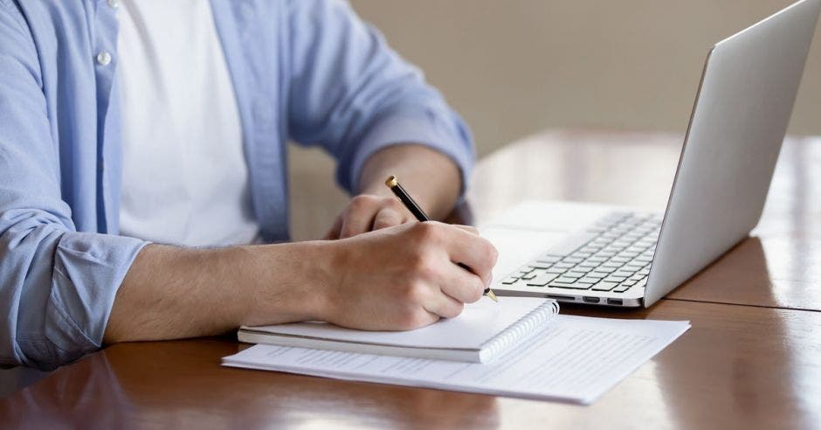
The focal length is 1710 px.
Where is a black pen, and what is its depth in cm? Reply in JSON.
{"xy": [421, 216], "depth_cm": 128.1}
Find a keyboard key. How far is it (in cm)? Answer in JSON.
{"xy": [570, 244], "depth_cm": 143.1}
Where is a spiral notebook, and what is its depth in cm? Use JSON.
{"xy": [424, 342], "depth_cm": 116.3}
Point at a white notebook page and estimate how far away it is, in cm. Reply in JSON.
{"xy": [513, 374], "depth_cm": 112.0}
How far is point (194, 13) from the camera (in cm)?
162.7
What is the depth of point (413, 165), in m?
1.626
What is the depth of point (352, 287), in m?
1.199
